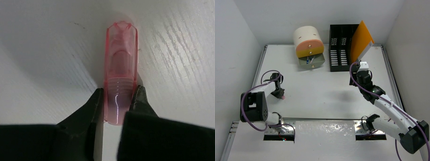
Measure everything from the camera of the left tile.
Estimate the pink cap @ (119, 70)'s real width, not how big it looks in the image. (Unit: m) -> To fit around the pink cap @ (119, 70), the fingers should spread 0.024 m.
Find the depth of the pink cap @ (119, 70). (Unit: m) -> From where the picture was taken, the pink cap @ (119, 70) is about 0.130 m away.
